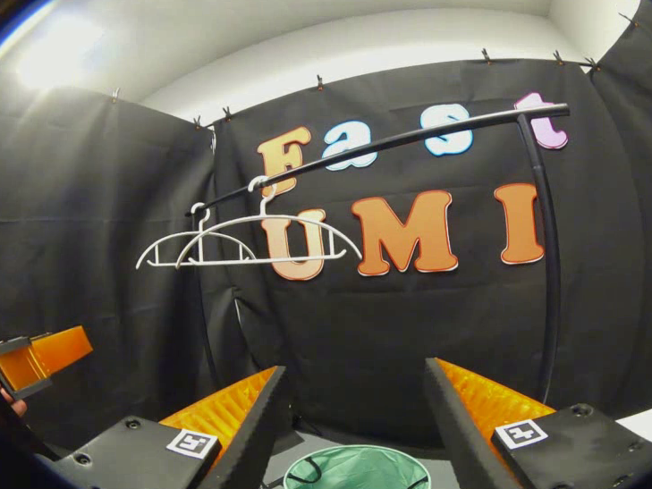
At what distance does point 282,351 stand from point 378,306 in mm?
562

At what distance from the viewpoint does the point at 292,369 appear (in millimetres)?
1262

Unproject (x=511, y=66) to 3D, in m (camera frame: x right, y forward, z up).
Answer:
(0.788, 0.819, 0.897)

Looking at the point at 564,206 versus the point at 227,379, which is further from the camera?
the point at 227,379

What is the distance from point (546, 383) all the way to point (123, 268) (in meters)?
1.321

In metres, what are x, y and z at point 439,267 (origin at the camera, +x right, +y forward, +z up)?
(0.412, 0.984, -0.097)

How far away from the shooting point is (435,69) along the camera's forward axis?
0.980m

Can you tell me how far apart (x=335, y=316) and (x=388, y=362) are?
12.16 inches

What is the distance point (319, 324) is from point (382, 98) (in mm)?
1150

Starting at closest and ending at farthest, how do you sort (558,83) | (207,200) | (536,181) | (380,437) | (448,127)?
(536,181), (448,127), (558,83), (380,437), (207,200)

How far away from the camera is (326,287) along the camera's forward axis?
1.183m

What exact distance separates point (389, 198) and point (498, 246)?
0.460 m

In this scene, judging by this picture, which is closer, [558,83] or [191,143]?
[558,83]

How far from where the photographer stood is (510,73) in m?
0.826

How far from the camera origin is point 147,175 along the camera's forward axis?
3.680 ft

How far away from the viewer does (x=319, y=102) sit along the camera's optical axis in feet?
4.028

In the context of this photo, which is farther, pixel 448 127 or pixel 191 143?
pixel 191 143

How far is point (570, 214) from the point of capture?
29.77 inches

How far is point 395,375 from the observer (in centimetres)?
103.4

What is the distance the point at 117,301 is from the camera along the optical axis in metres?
0.902

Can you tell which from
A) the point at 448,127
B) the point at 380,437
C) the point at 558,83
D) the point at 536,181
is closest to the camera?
the point at 536,181

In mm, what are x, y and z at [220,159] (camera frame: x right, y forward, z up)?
(-609, 1498, 545)

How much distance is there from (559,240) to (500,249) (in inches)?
9.62
